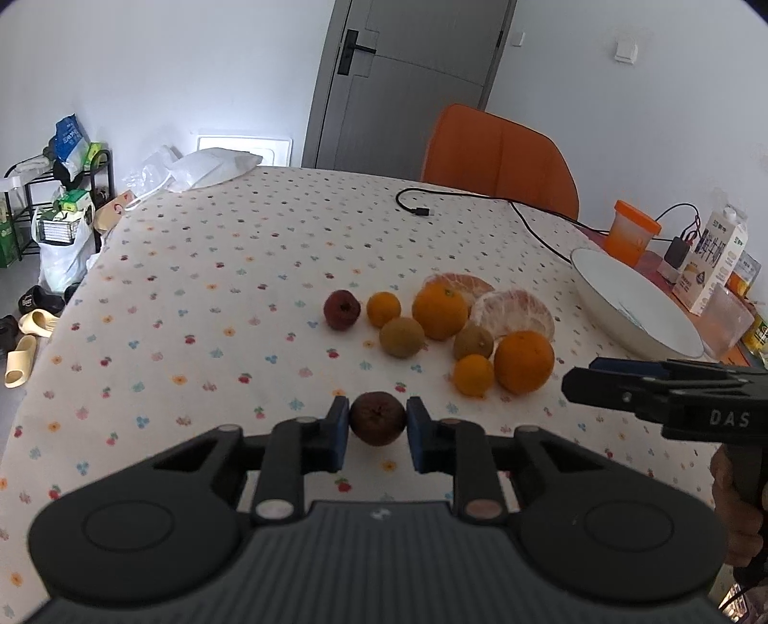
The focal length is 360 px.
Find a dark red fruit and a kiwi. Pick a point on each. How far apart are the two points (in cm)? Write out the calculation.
Dark red fruit: pixel (342, 310), depth ≈ 22.8 cm
Kiwi: pixel (402, 337), depth ≈ 22.2 cm
Gap in the image plane ≈ 4.2 cm
Depth gap = 22.8 - 22.2 = 0.6 cm
Distance = √(gap in the image plane² + depth gap²) = √(4.2² + 0.6²) = 4.2 cm
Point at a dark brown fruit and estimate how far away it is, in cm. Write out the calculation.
Pixel: (377, 417)
Edge pixels: (378, 391), (378, 446)
Size in pixels = 446 - 391 = 55 px
Physical size ≈ 2.2 cm
Distance from the camera = focal length × physical size / size in pixels = 360 × 2.2 / 55 = 14.4 cm
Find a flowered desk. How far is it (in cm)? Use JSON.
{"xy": [201, 307], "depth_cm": 22.2}
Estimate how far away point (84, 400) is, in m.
0.141
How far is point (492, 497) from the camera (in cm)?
6.3
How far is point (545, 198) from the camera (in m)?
0.857
